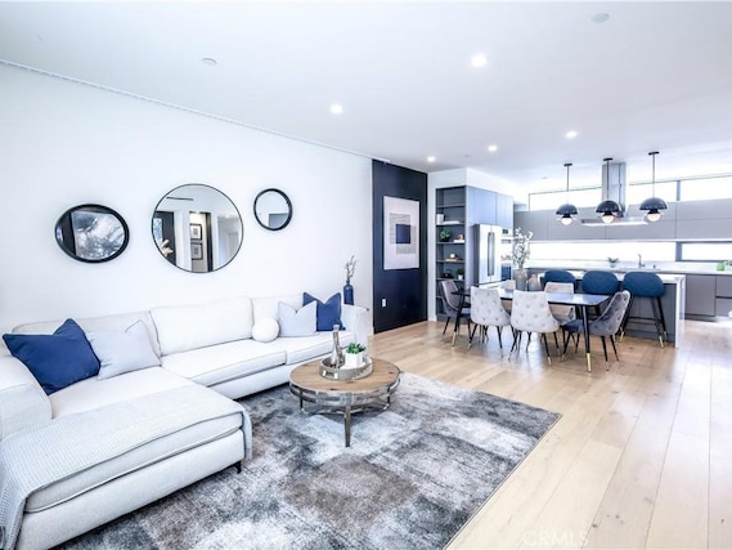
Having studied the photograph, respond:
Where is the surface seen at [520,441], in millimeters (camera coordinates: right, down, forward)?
(1087, 1169, 2756)

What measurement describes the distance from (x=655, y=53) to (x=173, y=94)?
3.83 meters

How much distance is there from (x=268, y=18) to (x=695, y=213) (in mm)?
8109

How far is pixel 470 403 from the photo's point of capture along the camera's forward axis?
11.1 ft

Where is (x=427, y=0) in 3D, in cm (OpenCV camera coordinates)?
(34, -152, 218)

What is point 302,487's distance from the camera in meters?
2.25

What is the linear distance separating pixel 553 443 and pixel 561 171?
229 inches

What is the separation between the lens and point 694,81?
322 cm

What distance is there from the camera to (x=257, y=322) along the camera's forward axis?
158 inches

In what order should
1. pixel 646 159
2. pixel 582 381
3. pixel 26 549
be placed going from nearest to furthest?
pixel 26 549
pixel 582 381
pixel 646 159

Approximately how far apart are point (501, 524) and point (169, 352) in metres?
2.90

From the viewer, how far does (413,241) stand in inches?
277

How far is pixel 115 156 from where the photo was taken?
3.43m

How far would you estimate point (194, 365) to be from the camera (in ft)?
10.3

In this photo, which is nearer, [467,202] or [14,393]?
[14,393]

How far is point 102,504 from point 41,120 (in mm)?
2889

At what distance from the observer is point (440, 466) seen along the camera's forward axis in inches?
96.5

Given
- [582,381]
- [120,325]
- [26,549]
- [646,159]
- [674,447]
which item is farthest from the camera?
[646,159]

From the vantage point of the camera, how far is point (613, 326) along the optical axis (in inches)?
181

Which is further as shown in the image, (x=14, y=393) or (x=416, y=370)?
(x=416, y=370)

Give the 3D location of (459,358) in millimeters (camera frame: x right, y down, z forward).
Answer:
(1149, 1024, 4791)

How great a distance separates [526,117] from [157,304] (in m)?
4.19

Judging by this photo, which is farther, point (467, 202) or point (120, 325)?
point (467, 202)
